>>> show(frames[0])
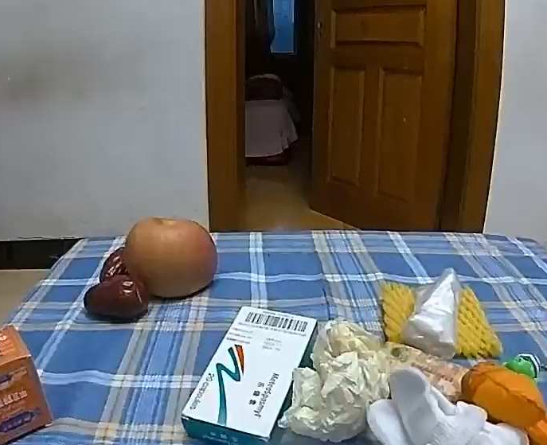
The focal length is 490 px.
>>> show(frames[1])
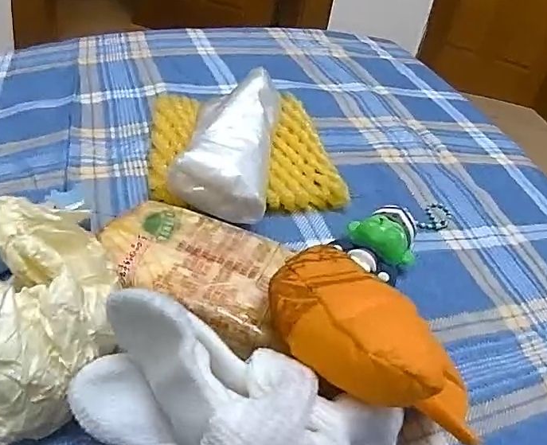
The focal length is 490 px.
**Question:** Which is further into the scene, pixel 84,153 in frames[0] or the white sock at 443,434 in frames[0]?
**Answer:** Pixel 84,153 in frames[0]

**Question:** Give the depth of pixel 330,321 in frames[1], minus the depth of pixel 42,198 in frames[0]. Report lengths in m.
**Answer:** -1.63 metres

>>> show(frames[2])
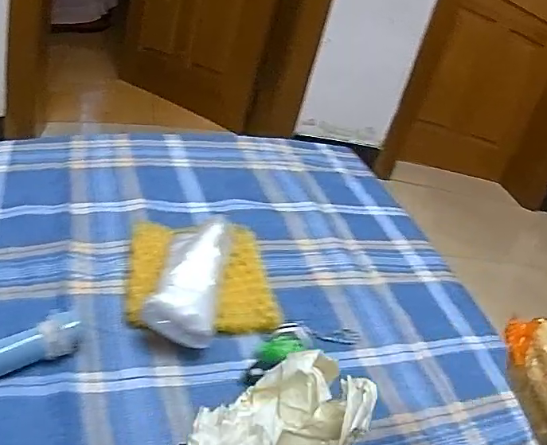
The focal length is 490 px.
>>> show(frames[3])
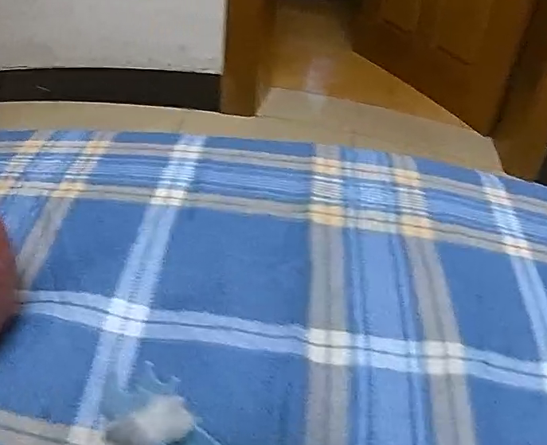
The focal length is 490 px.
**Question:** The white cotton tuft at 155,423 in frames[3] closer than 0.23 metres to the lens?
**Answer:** Yes

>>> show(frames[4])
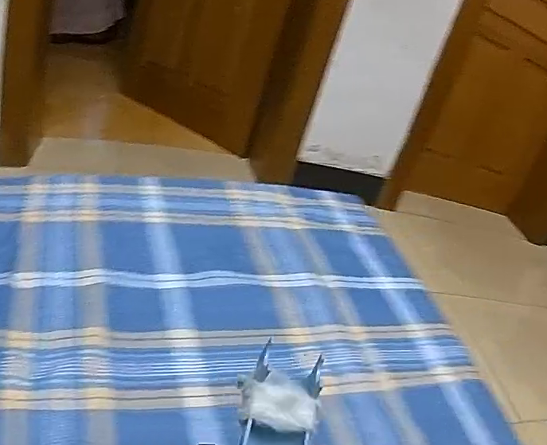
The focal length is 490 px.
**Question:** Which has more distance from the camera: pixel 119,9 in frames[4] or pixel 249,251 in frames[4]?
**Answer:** Pixel 119,9 in frames[4]

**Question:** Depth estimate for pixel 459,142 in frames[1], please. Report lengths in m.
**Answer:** 0.29 metres

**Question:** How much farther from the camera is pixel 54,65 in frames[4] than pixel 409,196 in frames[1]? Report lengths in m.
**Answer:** 2.24 metres

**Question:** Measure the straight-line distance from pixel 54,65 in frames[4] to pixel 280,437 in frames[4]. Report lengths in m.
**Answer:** 2.83 metres

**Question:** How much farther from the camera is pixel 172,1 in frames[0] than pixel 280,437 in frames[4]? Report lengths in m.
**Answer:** 1.39 metres

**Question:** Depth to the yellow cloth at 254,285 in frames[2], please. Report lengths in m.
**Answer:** 0.28 metres

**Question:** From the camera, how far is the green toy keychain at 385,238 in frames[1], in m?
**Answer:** 0.18 metres

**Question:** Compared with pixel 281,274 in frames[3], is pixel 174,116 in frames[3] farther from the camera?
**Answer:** Yes

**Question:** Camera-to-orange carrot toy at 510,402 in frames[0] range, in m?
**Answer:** 0.20 metres

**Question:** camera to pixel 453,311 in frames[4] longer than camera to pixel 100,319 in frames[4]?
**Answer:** Yes

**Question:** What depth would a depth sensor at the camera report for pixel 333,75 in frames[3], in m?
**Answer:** 1.84 metres

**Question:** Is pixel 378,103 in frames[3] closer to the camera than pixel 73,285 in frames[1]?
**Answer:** No

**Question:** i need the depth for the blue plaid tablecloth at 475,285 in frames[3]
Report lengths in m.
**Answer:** 0.18 metres

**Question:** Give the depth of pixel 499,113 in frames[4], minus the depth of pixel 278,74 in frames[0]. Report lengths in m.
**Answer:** -2.07 metres

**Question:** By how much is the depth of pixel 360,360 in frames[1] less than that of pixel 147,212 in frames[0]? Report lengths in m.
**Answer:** 1.65 metres

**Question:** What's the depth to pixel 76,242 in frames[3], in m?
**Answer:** 0.18 metres

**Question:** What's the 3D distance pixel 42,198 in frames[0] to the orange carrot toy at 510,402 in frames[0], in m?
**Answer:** 1.84 metres

